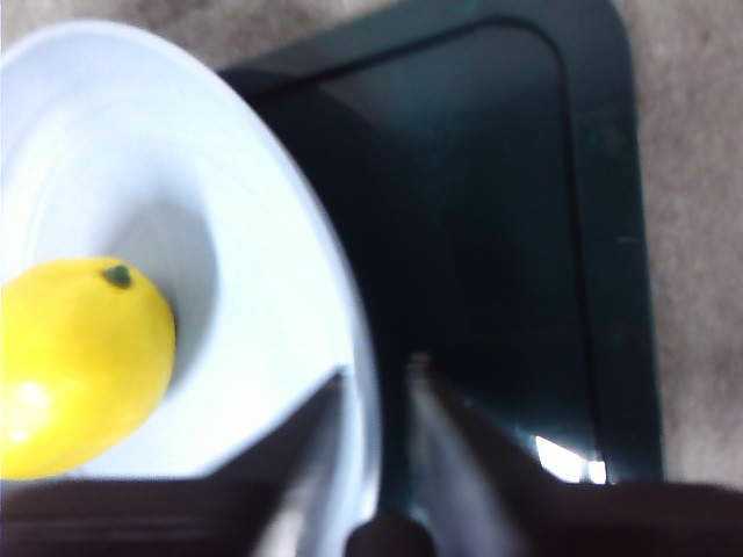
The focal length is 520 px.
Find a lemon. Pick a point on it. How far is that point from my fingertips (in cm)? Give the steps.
Where the fingertips would meet: pixel (384, 402), depth ≈ 12.3 cm
Lemon: pixel (69, 360), depth ≈ 13.1 cm
Forward = object depth - fingertip depth = 13.1 - 12.3 = 0.8 cm
Right of the fingertips ≈ -7.8 cm
Down from the fingertips ≈ -0.9 cm
Total distance = √(forward² + right² + down²) = √(0.8² + (-7.8)² + (-0.9)²) = 7.9 cm
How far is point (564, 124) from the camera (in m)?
0.112
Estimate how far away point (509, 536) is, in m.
0.063
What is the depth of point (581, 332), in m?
0.117
